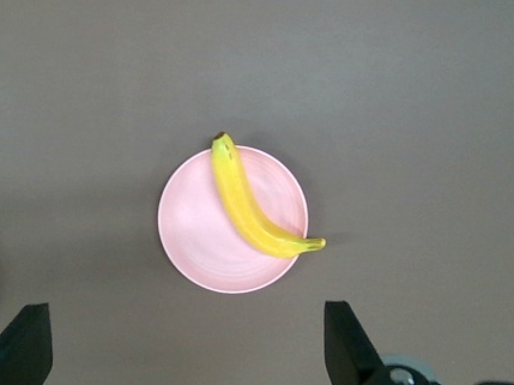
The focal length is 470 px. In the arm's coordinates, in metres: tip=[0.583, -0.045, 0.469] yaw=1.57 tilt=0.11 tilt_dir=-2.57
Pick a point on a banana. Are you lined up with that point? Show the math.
Banana: at (248, 218)
Where the gripper would land: (226, 180)
Offset right in the image ≈ 0.028 m
Offset up in the image ≈ -0.051 m
Image right, in the arm's axes = (cos(yaw), sin(yaw)) = (cos(1.57), sin(1.57)) = (0.001, 1.000)
Image up, in the arm's axes = (-sin(yaw), cos(yaw)) = (-1.000, 0.001)
Move = offset right * image right + offset up * image up = 0.028 * (0.001, 1.000) + (-0.051) * (-1.000, 0.001) = (0.051, 0.028) m
New position = tip + move = (0.583, -0.045) + (0.051, 0.028) = (0.634, -0.017) m
Length of the move = sqrt(0.051^2 + 0.028^2) = 0.058 m
Lined up (within 0.02 m)? 0.058 >= 0.02, so no
